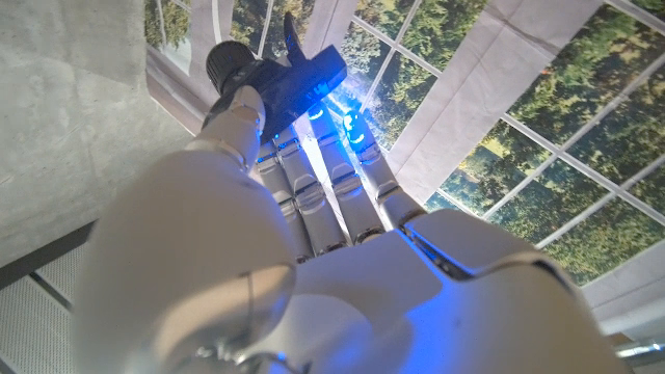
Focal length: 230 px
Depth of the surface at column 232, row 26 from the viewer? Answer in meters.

0.659

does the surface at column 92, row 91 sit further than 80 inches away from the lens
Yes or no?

No

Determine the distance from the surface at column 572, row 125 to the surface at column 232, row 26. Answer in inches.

32.6

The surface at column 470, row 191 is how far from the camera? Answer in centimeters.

55.9

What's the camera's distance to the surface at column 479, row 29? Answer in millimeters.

442

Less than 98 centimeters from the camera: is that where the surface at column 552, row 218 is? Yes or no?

Yes

